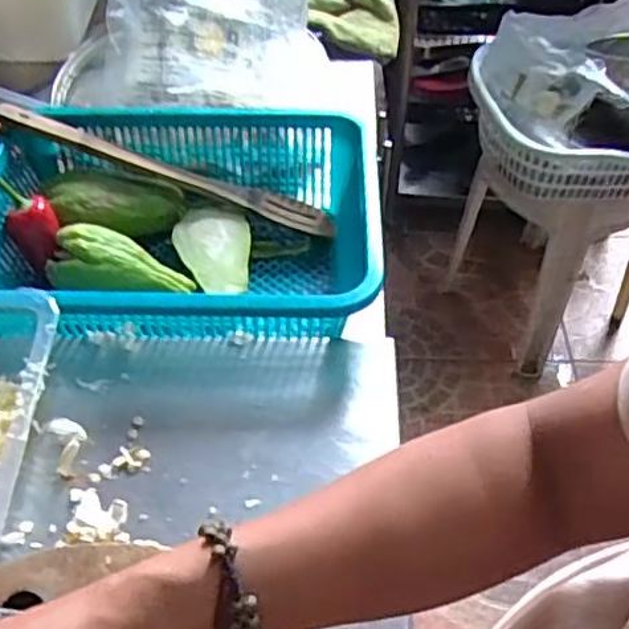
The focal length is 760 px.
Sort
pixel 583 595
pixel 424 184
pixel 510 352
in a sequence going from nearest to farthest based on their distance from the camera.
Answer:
pixel 583 595 < pixel 510 352 < pixel 424 184

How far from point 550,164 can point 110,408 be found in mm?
904

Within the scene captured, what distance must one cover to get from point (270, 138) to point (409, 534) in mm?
435

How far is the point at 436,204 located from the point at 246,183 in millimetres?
1177

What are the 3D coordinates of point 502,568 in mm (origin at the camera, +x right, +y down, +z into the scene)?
(87, 117, 345)

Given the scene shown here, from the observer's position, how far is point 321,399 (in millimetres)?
525

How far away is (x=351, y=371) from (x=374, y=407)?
1.41 inches

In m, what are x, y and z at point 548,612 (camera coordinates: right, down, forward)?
(0.115, 0.147, 0.368)

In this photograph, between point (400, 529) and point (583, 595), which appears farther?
point (583, 595)

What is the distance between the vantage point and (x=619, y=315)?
66.42 inches

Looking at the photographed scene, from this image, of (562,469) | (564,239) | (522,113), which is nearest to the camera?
(562,469)

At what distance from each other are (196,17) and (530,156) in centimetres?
65.7

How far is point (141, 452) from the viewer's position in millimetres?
494

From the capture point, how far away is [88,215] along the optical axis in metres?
0.617

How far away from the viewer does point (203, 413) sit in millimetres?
518

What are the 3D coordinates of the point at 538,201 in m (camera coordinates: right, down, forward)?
(0.377, -0.189, 1.281)

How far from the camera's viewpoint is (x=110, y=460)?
0.491 m

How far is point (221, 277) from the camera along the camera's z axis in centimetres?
61.5

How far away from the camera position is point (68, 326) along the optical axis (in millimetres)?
555

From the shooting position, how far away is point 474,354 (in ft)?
5.296

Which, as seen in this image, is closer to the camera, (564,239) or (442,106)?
(564,239)

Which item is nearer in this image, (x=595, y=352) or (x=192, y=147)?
(x=192, y=147)

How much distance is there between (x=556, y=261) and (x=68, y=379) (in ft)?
3.527
